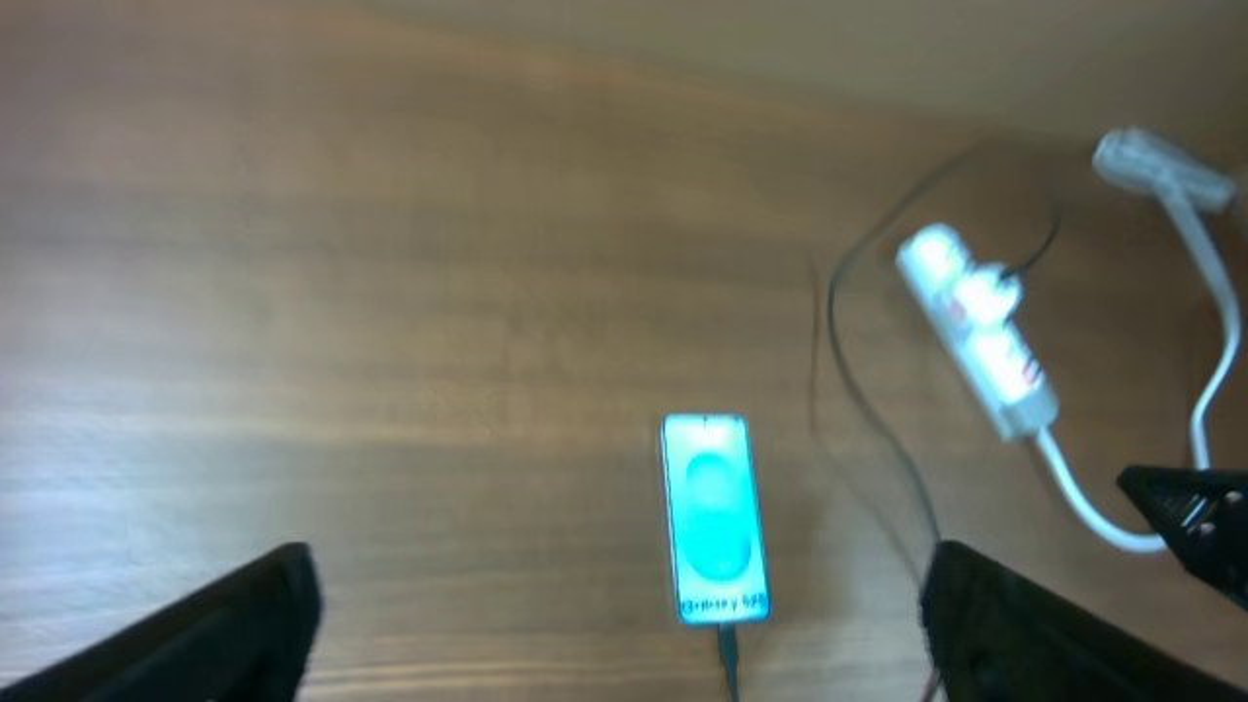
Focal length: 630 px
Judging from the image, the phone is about 14.8 cm long.
